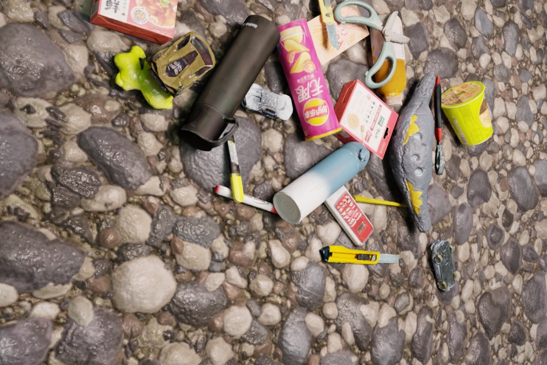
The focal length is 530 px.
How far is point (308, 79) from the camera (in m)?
0.932
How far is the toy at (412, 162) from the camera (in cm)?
112.4
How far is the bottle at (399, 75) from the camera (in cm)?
111.0
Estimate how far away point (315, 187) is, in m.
0.935
